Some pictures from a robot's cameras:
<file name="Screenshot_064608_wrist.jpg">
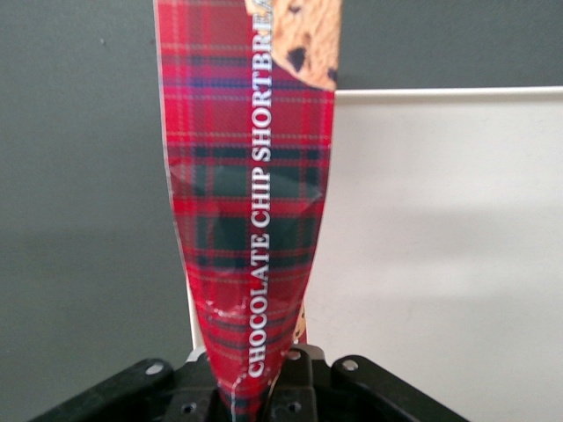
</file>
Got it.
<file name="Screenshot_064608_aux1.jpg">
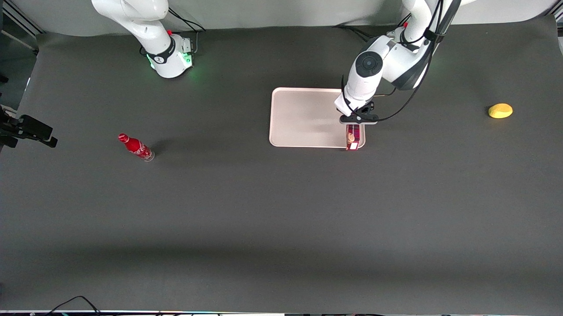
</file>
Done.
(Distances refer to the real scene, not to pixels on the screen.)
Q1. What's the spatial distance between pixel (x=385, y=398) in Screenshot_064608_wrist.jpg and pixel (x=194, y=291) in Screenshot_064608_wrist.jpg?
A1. Roughly 0.06 meters.

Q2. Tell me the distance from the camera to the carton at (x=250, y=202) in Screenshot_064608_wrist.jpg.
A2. Roughly 0.07 meters.

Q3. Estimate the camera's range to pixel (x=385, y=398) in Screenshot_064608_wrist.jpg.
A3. Roughly 0.09 meters.

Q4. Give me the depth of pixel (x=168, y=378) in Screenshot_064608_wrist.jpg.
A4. Roughly 0.11 meters.

